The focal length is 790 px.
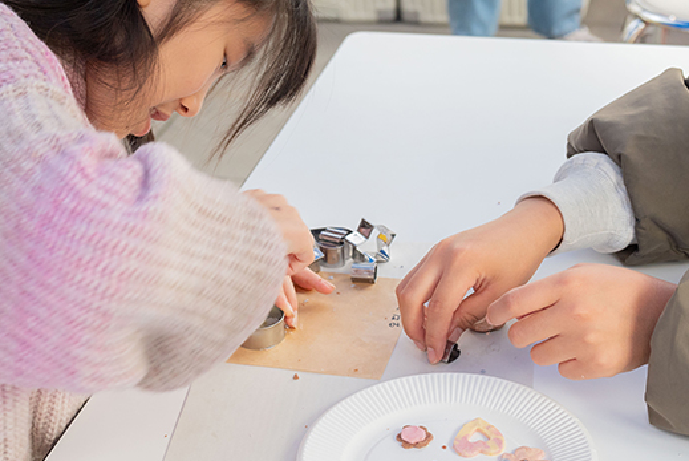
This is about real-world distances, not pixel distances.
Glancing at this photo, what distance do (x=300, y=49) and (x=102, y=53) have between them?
249 mm

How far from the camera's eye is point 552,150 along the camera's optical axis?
3.28 feet

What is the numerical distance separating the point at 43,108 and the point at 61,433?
293 millimetres

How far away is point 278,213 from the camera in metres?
0.68

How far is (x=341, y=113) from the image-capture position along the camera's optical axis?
116 cm

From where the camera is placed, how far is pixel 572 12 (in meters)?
2.51

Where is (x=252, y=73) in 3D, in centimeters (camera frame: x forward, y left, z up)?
(94, 11, 18)

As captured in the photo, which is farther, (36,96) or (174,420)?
(174,420)

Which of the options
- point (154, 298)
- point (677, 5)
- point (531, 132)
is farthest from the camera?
point (677, 5)

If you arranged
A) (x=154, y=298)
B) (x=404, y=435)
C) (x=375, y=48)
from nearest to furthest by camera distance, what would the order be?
1. (x=154, y=298)
2. (x=404, y=435)
3. (x=375, y=48)

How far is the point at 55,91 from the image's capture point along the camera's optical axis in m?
0.56

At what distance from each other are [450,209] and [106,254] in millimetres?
507

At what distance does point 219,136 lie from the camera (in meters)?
2.17

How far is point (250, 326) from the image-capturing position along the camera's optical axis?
564 mm

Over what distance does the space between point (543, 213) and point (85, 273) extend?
470mm

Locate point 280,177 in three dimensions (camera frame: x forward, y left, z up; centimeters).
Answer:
(100, 8, 7)

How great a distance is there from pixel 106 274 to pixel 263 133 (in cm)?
214

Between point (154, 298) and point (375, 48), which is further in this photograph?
point (375, 48)

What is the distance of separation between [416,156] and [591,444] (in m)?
0.53

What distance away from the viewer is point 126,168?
20.0 inches

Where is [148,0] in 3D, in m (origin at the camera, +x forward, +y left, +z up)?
(0.72, 0.18, 0.21)

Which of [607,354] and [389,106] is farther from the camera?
[389,106]

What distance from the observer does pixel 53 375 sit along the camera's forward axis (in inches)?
19.8
